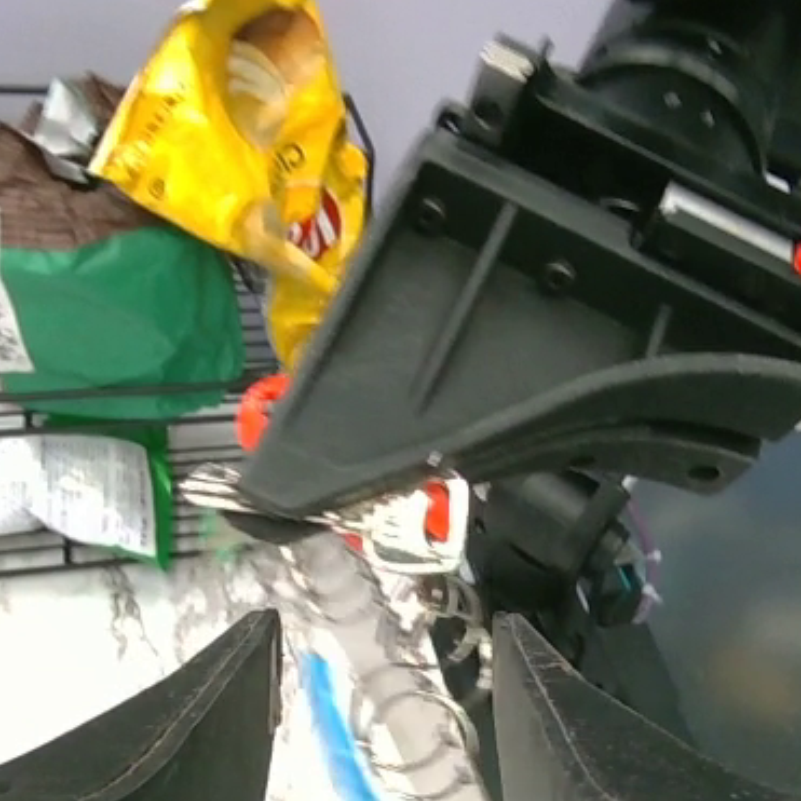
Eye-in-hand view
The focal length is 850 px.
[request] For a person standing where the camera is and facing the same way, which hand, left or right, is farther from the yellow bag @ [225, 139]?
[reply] right
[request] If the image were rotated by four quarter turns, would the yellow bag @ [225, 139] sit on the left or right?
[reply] left
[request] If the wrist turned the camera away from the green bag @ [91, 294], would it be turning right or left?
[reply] right
